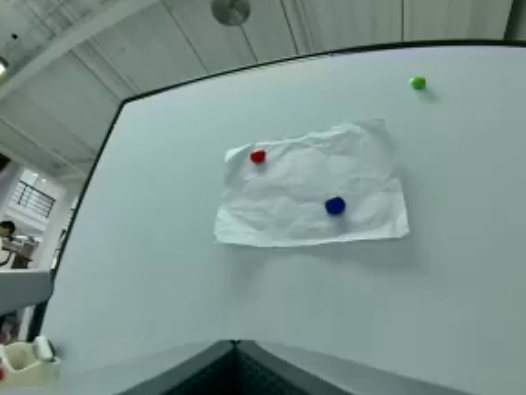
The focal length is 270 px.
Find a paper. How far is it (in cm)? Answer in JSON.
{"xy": [318, 185], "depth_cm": 44.6}
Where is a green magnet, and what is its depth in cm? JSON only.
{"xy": [419, 85], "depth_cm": 45.3}
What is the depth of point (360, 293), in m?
0.348
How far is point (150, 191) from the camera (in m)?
0.591
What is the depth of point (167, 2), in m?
1.534
